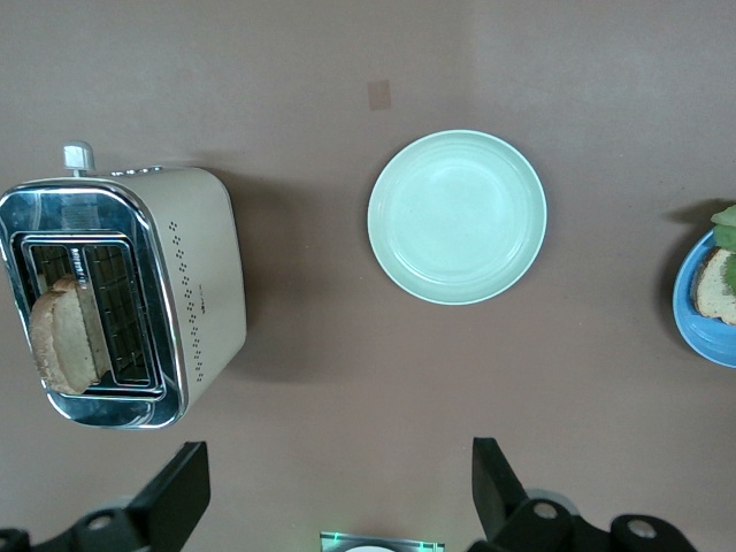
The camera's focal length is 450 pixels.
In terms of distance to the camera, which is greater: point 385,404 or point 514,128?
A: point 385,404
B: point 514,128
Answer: A: point 385,404
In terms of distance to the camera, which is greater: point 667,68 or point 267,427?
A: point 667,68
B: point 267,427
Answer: B: point 267,427
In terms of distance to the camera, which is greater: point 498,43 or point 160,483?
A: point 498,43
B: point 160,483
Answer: A: point 498,43
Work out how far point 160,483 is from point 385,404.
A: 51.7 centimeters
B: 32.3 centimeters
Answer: A: 51.7 centimeters
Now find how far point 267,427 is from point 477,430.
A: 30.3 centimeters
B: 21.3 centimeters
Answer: A: 30.3 centimeters
